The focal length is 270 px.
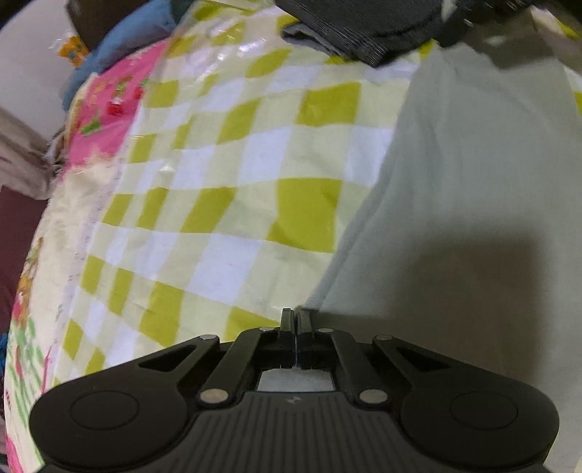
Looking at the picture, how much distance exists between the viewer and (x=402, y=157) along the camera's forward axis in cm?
17.4

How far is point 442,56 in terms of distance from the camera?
16.3 cm

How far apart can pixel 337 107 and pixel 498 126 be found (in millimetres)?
140

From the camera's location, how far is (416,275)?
14.8cm

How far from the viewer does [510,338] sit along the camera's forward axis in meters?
0.111

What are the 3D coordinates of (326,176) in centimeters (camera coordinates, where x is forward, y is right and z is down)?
(19.9, 2.6, -5.7)

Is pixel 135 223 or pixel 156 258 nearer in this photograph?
pixel 156 258

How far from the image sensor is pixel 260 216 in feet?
0.720

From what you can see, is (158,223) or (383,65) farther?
(158,223)

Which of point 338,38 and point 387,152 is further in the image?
point 338,38

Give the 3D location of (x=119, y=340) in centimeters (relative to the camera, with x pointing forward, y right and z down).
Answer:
(24.2, -19.0, 9.6)

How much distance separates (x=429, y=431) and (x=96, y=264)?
0.434 metres

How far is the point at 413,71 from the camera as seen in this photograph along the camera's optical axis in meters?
0.202

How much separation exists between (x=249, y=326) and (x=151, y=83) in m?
0.479

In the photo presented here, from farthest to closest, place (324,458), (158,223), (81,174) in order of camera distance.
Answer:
(81,174) → (158,223) → (324,458)

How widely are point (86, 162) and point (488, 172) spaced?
0.714 meters

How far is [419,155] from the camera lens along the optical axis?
6.65 inches

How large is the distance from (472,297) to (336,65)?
0.875 feet

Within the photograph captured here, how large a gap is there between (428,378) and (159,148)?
42.3 cm

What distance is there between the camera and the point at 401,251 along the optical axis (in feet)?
0.515

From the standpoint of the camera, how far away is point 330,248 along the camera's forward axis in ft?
0.586

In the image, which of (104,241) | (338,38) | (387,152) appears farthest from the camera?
(104,241)

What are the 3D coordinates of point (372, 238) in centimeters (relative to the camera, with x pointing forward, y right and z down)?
(16.7, 5.1, -0.9)
